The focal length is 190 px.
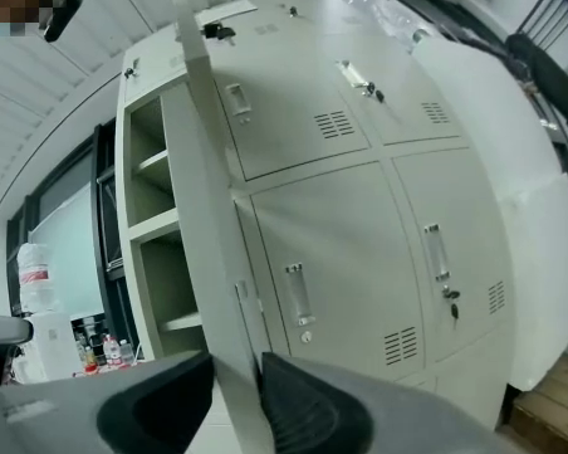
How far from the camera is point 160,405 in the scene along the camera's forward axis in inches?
1.65

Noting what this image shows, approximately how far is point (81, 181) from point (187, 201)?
96.12 inches

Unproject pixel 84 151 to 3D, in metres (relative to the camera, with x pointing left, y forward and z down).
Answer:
(2.074, 1.320, -0.945)

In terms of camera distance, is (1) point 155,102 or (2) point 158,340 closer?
(2) point 158,340

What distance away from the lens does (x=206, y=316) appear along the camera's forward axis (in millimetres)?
86

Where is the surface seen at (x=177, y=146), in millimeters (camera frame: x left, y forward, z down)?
(63, 103, -53)

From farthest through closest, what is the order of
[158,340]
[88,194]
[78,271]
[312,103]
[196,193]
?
1. [88,194]
2. [78,271]
3. [312,103]
4. [158,340]
5. [196,193]

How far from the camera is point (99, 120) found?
1.231 metres

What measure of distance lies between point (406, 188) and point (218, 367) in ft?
1.401

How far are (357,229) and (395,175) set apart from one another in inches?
5.58

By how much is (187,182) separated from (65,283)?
7.485 ft

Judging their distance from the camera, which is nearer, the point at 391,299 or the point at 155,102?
the point at 391,299

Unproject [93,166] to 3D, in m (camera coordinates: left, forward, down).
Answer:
(1.632, 1.146, -0.624)

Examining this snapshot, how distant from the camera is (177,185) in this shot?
98 millimetres

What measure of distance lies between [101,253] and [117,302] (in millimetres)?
408

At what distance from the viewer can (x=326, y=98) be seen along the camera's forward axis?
40.6cm

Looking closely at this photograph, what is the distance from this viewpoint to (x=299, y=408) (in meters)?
0.061

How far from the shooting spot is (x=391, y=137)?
1.270ft

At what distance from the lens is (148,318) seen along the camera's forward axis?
312mm

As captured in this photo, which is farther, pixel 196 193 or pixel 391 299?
pixel 391 299

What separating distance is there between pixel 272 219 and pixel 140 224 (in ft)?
0.968

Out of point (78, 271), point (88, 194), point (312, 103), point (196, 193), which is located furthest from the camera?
point (88, 194)

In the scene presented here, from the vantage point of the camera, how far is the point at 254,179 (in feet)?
1.198
